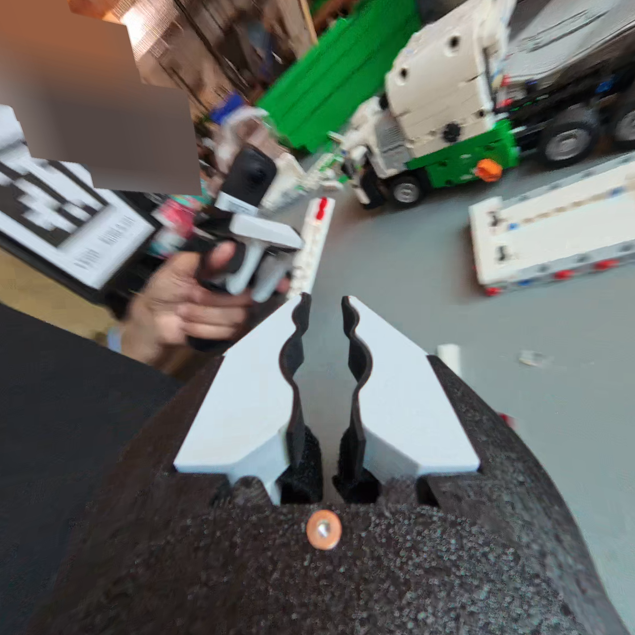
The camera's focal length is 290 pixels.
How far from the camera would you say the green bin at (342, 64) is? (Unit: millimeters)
496
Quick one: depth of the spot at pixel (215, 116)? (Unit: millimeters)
2571
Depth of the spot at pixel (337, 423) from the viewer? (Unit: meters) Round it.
0.18
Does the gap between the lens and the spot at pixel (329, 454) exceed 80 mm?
Yes
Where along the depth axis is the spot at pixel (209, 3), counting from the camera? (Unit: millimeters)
4123
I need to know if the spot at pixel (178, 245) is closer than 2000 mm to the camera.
Yes
